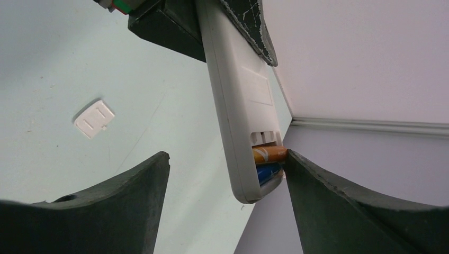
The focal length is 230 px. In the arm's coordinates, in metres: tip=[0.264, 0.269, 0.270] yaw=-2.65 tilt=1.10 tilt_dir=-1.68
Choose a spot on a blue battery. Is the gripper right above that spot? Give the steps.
Blue battery: at (268, 169)
Going straight down, the gripper lands at: (225, 154)
Offset right in the image ≈ -0.004 m
Offset up in the image ≈ -0.005 m
Image right, in the arm's axes = (cos(yaw), sin(yaw)) = (cos(-2.65), sin(-2.65)) = (-0.882, -0.472)
Image up, in the arm's axes = (-sin(yaw), cos(yaw)) = (0.472, -0.882)
Move = offset right × image right + offset up × image up = -0.004 × (-0.882, -0.472) + (-0.005) × (0.472, -0.882) = (0.001, 0.006) m
New position = tip + move = (0.264, 0.269) + (0.001, 0.006) = (0.265, 0.275) m
Distance to move = √(0.001² + 0.006²) = 0.006 m
Lined up (within 0.02 m)? 0.006 < 0.02, so yes
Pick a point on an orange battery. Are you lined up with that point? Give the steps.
Orange battery: at (267, 153)
Going straight down, the gripper lands at: (225, 154)
Offset right in the image ≈ -0.004 m
Offset up in the image ≈ 0.005 m
Image right, in the arm's axes = (cos(yaw), sin(yaw)) = (cos(-2.65), sin(-2.65)) = (-0.882, -0.472)
Image up, in the arm's axes = (-sin(yaw), cos(yaw)) = (0.472, -0.882)
Move = offset right × image right + offset up × image up = -0.004 × (-0.882, -0.472) + 0.005 × (0.472, -0.882) = (0.006, -0.003) m
New position = tip + move = (0.264, 0.269) + (0.006, -0.003) = (0.270, 0.266) m
Distance to move = √(0.006² + (-0.003)²) = 0.007 m
Lined up (within 0.02 m)? 0.007 < 0.02, so yes
